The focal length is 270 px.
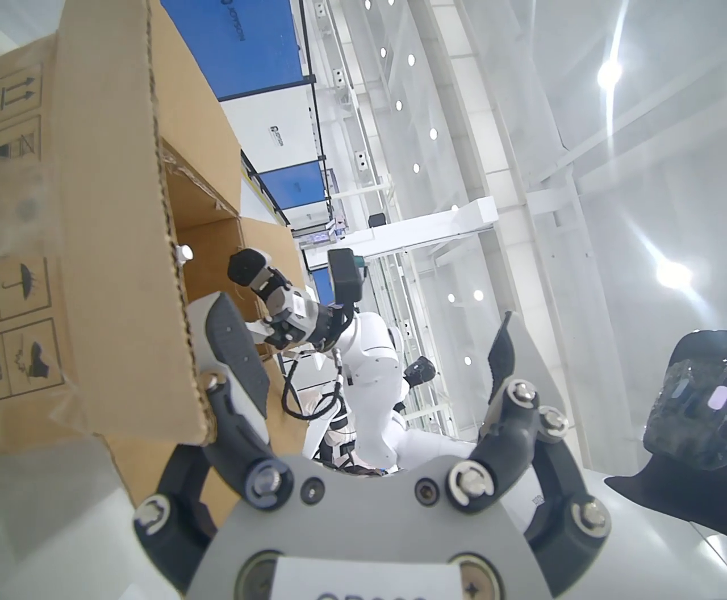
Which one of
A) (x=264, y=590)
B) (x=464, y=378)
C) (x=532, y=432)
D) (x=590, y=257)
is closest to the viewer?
(x=264, y=590)

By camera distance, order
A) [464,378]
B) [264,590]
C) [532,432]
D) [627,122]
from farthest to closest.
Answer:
[464,378]
[627,122]
[532,432]
[264,590]

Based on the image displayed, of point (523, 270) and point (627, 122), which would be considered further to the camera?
point (523, 270)

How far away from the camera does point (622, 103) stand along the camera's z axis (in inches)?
122.01

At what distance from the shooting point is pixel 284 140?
130.66 inches

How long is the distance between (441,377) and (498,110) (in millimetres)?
5783

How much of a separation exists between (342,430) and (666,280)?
4452 millimetres

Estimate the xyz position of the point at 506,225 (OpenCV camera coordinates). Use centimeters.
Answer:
(243.4, -132.6, 485.0)

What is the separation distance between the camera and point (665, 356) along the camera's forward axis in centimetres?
348.7

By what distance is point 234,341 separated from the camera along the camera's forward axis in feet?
0.306

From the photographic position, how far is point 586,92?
11.208 ft

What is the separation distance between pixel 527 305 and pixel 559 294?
0.569 meters

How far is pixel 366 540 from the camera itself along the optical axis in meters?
0.050

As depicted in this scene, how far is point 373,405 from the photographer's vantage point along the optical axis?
17.83 inches

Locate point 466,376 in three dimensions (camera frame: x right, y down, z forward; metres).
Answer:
(2.406, 1.951, 6.802)

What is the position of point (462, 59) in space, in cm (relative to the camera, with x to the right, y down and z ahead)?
(161.4, -429.1, 461.7)

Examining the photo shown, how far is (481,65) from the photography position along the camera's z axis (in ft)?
15.234

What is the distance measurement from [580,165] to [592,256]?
1.397 m

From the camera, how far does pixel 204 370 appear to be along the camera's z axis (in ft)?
0.254

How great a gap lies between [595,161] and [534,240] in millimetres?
1518

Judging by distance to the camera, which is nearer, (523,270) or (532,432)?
(532,432)

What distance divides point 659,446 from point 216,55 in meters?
3.310

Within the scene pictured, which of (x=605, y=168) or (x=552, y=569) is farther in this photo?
(x=605, y=168)
